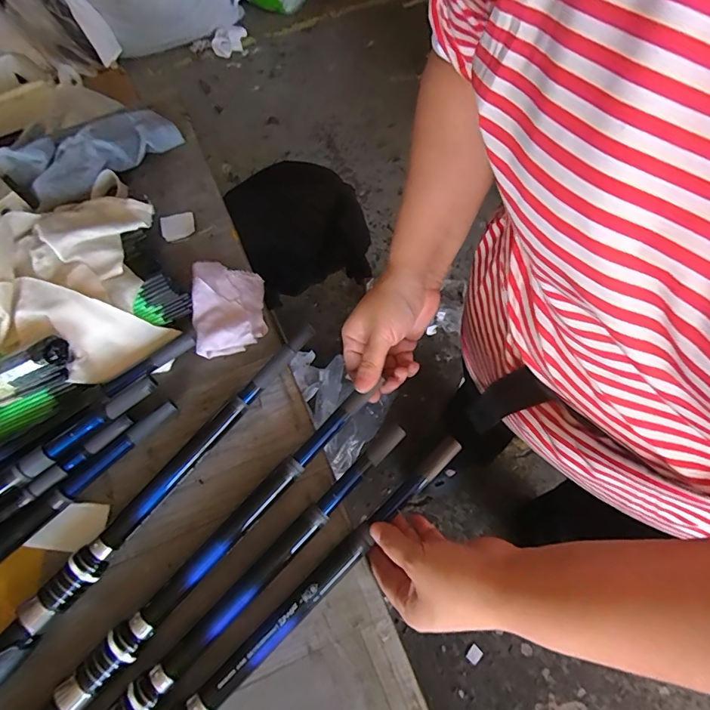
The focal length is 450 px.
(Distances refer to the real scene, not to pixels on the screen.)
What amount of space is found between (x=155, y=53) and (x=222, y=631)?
6.860 ft

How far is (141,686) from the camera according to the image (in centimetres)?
32.3

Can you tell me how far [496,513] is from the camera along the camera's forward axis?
42.07 inches

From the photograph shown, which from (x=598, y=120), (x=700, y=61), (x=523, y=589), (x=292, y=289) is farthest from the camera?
(x=292, y=289)

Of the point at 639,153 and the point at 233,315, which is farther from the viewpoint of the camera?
the point at 233,315

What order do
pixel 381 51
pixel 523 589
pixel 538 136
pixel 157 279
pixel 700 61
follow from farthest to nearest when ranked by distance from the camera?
1. pixel 381 51
2. pixel 157 279
3. pixel 523 589
4. pixel 538 136
5. pixel 700 61

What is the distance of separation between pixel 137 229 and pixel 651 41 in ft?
1.41

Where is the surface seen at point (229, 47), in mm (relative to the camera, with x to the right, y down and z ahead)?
(-497, -1216, 1763)

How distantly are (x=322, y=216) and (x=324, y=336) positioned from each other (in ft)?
1.71

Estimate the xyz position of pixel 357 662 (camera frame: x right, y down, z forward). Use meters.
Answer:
(0.002, 0.233, 0.338)

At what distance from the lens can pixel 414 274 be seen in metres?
0.38

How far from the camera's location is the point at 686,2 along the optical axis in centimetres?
13.0

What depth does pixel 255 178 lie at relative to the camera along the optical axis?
2.915ft

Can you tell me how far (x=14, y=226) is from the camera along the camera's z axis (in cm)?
40.6

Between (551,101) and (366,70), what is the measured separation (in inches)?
69.76

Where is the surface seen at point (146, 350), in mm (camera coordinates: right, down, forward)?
(-193, -5, 413)

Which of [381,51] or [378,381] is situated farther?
[381,51]

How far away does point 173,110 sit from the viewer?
0.54m

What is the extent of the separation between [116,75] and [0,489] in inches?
44.90

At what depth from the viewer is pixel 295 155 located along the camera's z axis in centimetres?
155.4

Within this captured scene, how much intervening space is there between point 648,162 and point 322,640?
14.44 inches

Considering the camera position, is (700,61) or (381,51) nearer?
(700,61)

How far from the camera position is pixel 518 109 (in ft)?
0.60
